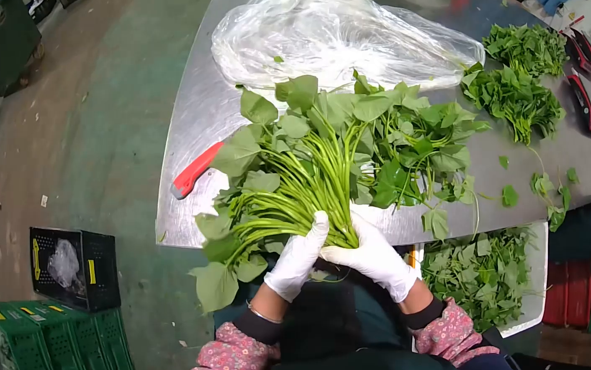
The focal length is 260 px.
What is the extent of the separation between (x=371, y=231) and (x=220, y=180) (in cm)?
30.2

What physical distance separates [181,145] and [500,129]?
2.770ft

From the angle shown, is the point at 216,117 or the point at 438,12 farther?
the point at 438,12

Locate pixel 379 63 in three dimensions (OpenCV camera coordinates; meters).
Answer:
(0.201, -0.298, 0.560)

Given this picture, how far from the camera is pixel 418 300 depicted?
0.308 meters

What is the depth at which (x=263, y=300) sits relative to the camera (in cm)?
32.6

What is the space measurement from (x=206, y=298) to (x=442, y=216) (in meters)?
0.456

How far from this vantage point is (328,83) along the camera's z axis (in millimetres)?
542

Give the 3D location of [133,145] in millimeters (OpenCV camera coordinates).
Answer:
(-951, -202, 1271)

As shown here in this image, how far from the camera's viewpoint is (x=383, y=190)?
44.8cm

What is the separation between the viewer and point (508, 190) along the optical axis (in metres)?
0.477

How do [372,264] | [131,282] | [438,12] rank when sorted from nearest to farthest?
[372,264] → [438,12] → [131,282]

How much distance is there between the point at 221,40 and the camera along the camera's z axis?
512mm

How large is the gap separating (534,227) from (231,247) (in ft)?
3.412

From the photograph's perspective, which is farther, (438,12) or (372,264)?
(438,12)

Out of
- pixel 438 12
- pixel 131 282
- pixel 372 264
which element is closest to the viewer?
pixel 372 264

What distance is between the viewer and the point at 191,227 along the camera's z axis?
460mm

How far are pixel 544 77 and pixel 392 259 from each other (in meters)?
1.216

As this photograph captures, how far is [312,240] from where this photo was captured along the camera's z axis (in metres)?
0.320

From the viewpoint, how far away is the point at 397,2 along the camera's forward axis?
28.41 inches

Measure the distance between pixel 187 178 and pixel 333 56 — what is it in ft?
1.370

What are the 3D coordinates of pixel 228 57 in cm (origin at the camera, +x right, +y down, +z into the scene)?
(-15.8, -27.9, 51.4)
